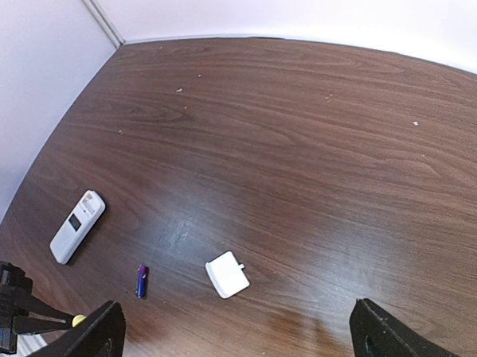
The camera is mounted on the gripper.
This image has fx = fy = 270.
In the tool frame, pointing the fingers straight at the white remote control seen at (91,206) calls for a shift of 238 mm to the left and 120 mm down.
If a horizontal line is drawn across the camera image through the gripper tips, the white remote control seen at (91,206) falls above it.
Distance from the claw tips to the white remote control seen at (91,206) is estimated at 391 mm.
